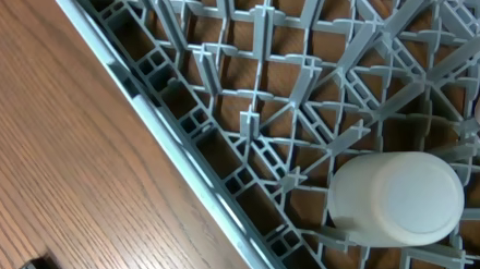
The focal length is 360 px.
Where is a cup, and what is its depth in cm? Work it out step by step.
Pixel: (395, 198)
Edge pixels: (393, 153), (397, 246)
Span in the image = sqrt((397 - 393)^2 + (246 - 153)^2) = 93 px
Real span: about 5.9 cm
Depth = focal length * real span / span in the image = 360 * 5.9 / 93 = 22.8 cm
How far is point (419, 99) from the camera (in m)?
0.311
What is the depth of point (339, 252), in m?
0.306
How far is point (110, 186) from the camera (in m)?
0.333
